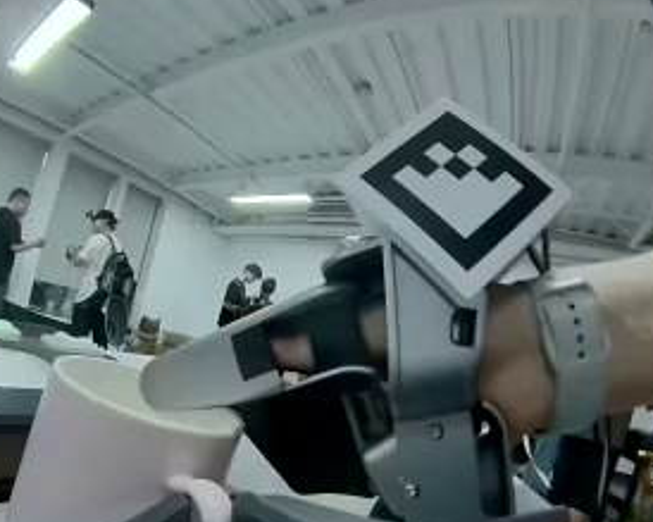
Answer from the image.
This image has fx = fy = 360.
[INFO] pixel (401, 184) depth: 14 cm.
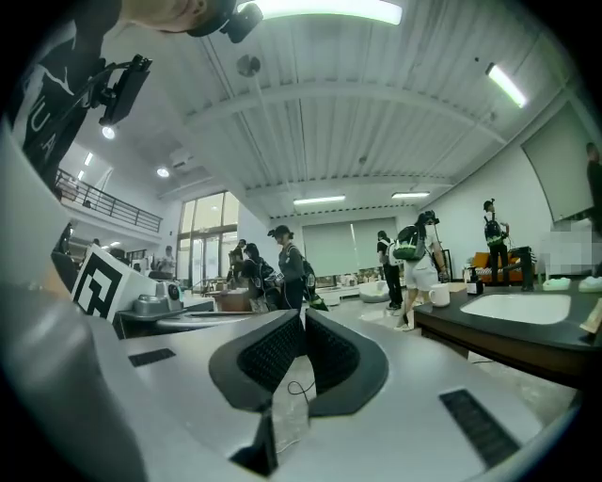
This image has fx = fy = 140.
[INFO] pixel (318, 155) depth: 224 cm.
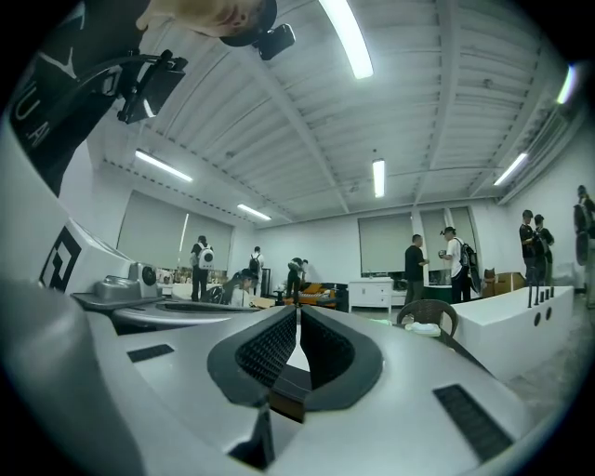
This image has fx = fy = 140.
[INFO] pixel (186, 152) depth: 188 cm.
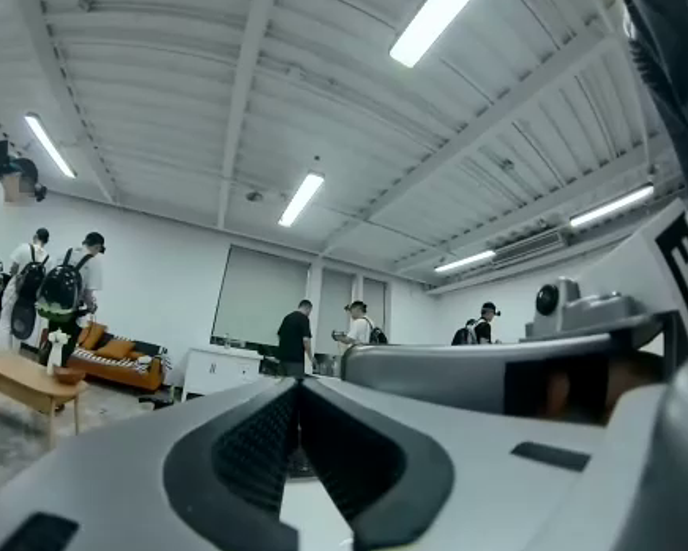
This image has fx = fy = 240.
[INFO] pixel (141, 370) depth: 215 cm.
